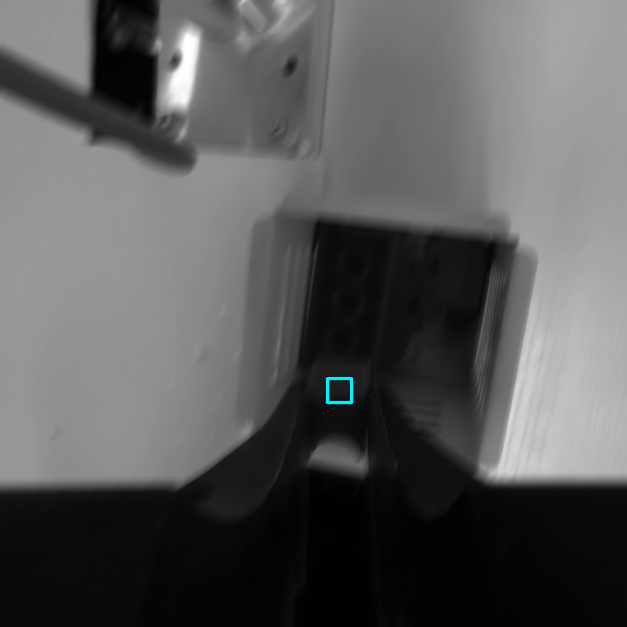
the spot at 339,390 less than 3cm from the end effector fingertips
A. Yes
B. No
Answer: A. Yes
